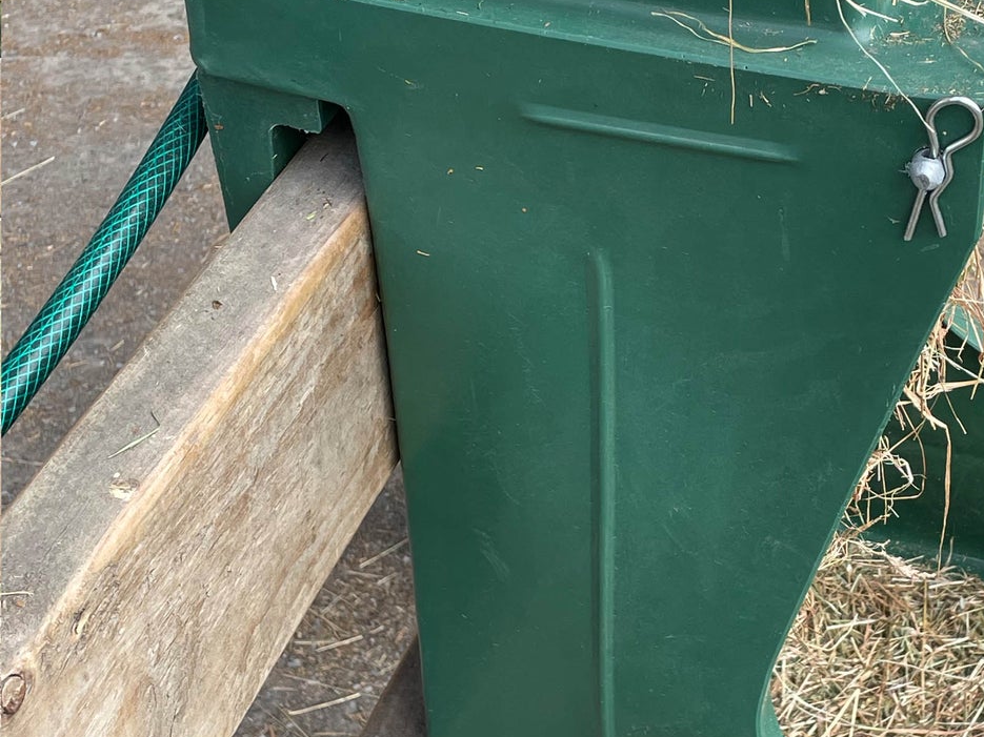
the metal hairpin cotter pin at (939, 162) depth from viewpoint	36 in
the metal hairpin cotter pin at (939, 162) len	2 in
